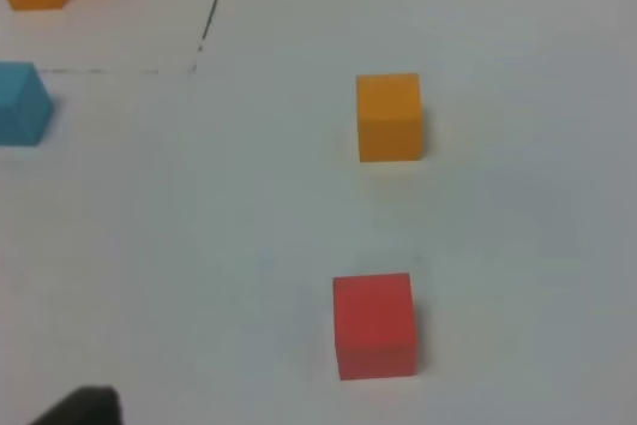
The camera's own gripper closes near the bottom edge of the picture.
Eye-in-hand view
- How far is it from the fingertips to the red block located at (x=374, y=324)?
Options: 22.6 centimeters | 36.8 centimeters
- 22.6 centimeters
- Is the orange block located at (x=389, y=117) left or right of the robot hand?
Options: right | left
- right
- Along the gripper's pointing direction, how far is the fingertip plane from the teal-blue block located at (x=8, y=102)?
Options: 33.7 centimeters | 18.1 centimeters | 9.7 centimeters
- 33.7 centimeters
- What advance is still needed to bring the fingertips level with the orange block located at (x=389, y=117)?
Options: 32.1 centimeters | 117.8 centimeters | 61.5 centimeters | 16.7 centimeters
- 32.1 centimeters
